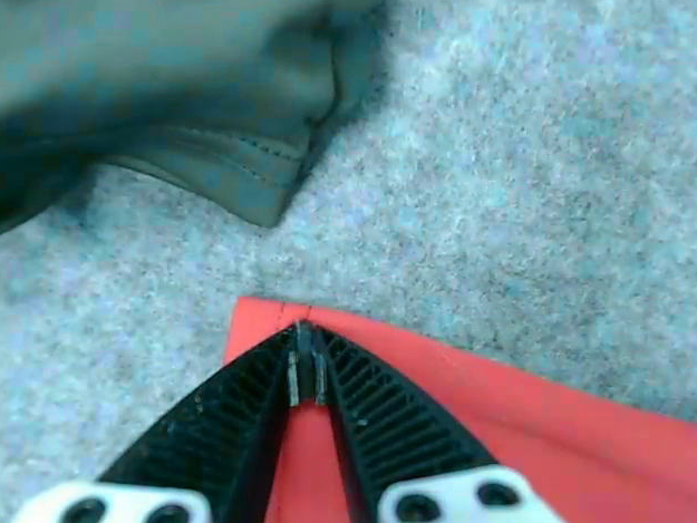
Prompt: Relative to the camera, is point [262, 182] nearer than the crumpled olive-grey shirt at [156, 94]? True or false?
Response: False.

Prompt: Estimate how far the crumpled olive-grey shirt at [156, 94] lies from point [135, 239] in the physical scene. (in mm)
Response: 43 millimetres.

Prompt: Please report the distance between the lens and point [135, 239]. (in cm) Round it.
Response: 11 centimetres.

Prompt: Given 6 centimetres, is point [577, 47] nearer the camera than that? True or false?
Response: False.

